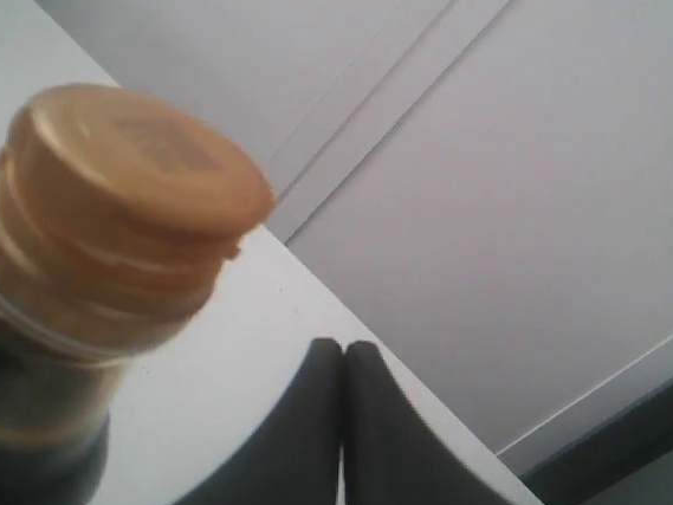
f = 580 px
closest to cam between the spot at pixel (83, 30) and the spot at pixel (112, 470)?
Going with the spot at pixel (112, 470).
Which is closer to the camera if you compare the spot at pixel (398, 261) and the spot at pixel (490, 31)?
Going with the spot at pixel (490, 31).
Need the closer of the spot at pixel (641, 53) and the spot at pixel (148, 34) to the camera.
The nearer one is the spot at pixel (641, 53).
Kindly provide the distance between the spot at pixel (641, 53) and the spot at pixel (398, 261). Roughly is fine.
It comes to 0.49m.
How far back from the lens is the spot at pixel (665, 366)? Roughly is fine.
The spot at pixel (665, 366) sits about 0.95m away.
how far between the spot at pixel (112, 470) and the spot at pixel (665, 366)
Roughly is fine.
My estimate is 0.91m.
